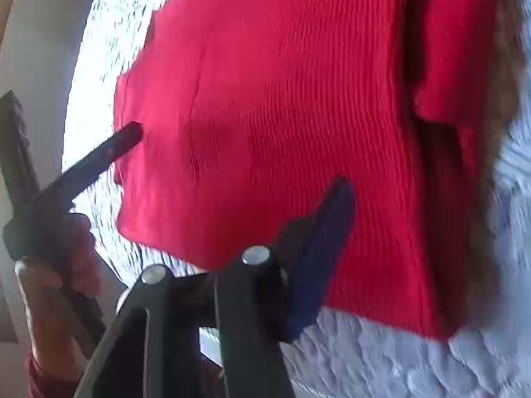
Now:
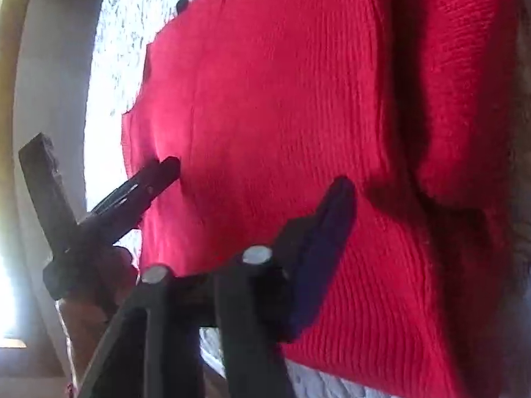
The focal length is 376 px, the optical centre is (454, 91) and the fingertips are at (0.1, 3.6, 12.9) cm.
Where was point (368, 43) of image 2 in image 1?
[385, 15]
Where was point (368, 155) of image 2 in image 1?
[376, 94]
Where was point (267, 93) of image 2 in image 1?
[281, 56]
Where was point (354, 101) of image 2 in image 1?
[369, 60]
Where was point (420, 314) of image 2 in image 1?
[402, 224]
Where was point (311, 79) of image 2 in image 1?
[330, 43]
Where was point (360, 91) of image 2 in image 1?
[374, 53]
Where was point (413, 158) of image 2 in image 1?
[412, 96]
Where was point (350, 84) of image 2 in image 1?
[365, 43]
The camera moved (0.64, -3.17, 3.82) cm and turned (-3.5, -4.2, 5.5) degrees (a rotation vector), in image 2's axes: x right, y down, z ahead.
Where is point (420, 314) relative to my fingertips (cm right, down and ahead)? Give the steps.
Same point in image 1: (402, 224)
Lens distortion: too large to triangulate
Estimated depth ~ 11.8 cm
Right of the camera ~ -1.2 cm
Down from the camera ~ 8.1 cm
Offset = (right, down, depth) - fingertips = (-1.2, 8.1, 11.8) - (0.1, 3.6, 12.9) = (-1.3, 4.5, -1.1) cm
Between the fingers? no
